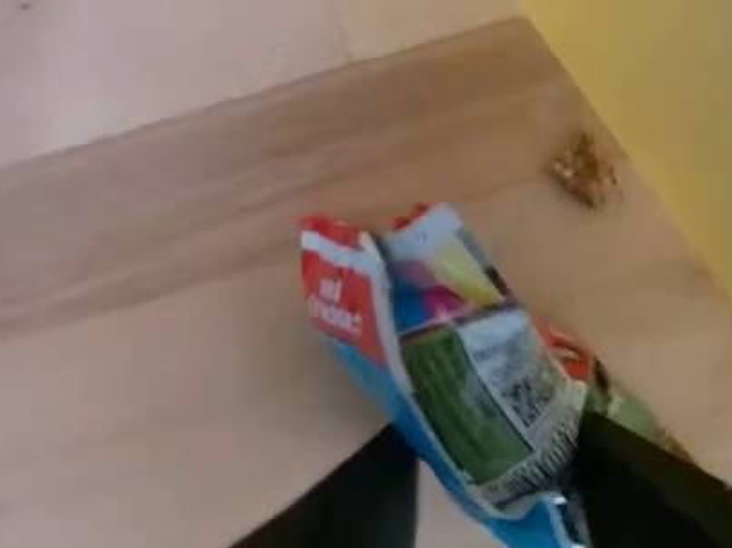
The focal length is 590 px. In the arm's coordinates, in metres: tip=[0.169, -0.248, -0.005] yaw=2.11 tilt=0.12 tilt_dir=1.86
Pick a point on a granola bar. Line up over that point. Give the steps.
Granola bar: pixel (462, 368)
Where the gripper would land: (493, 432)
Error right in the picture ≈ -0.009 m
Error up in the picture ≈ 0.023 m
Picture right, in the arm's axes = (cos(yaw), sin(yaw)) = (cos(2.11), sin(2.11)) = (-0.513, 0.858)
Picture up, in the arm's axes = (-sin(yaw), cos(yaw)) = (-0.858, -0.513)
Move = error right * picture right + error up * picture up = -0.009 * (-0.513, 0.858) + 0.023 * (-0.858, -0.513) = (-0.015, -0.020) m
New position = tip + move = (0.169, -0.248) + (-0.015, -0.020) = (0.154, -0.268) m
Length of the move = sqrt((-0.015)^2 + (-0.020)^2) = 0.025 m
Lined up to begin with (within 0.02 m)? 0.025 >= 0.02, so no
